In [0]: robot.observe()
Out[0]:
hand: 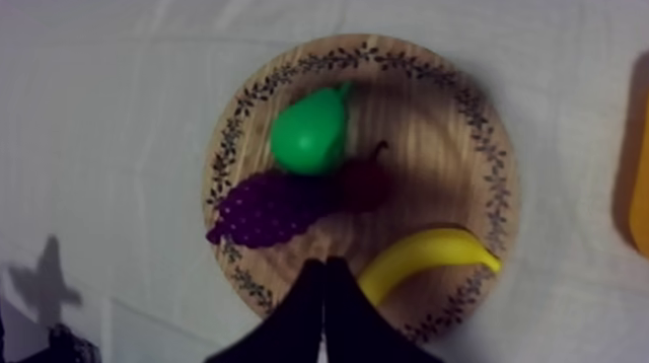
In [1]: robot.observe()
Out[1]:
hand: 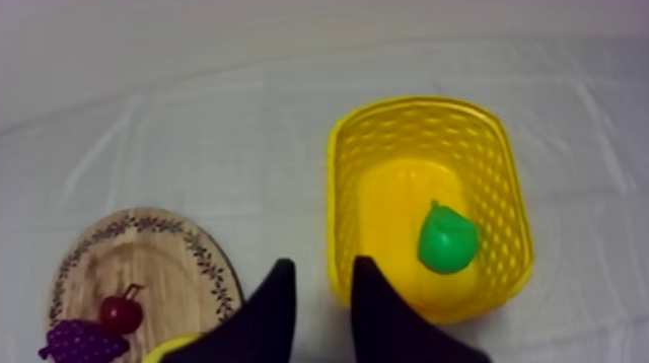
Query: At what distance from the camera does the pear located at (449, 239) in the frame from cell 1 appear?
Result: 0.384 metres
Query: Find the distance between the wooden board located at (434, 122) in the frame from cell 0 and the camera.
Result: 0.351 metres
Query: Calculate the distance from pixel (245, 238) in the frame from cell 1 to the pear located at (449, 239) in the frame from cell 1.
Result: 0.233 metres
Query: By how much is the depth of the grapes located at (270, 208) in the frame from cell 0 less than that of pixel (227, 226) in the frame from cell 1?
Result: 0.125 metres
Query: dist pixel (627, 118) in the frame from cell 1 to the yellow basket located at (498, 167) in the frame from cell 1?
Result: 0.305 metres
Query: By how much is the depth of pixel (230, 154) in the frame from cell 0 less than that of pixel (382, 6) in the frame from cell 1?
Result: 0.120 metres
